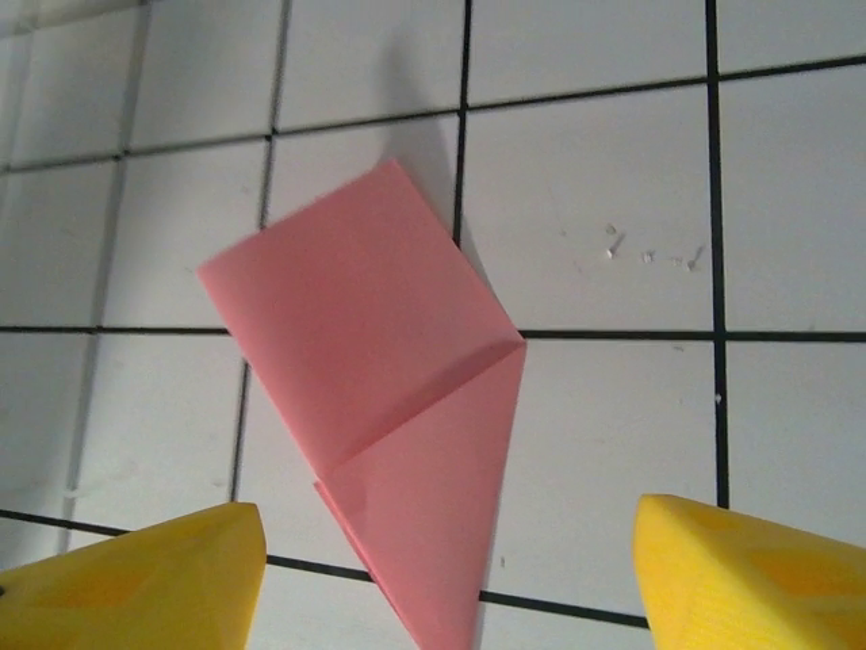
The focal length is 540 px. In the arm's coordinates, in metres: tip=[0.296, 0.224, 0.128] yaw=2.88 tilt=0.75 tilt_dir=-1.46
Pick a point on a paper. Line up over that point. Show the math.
Paper: pixel (386, 355)
Spot straight below the gripper: (544, 486)
Offset right in the picture ≈ -0.057 m
Offset up in the picture ≈ 0.052 m
Picture right, in the arm's axes = (cos(yaw), sin(yaw)) = (cos(2.88), sin(2.88)) = (-0.966, 0.259)
Picture up, in the arm's axes = (-sin(yaw), cos(yaw)) = (-0.259, -0.966)
Move = offset right · picture right + offset up · picture up = -0.057 · (-0.966, 0.259) + 0.052 · (-0.259, -0.966) = (0.042, -0.065) m
Target = tip + move = (0.296, 0.224) + (0.042, -0.065) = (0.338, 0.159) m
Length of the move = √(0.042² + (-0.065)²) = 0.077 m
Lined up to begin with (within 0.02 m)? 0.077 ≥ 0.02, so no
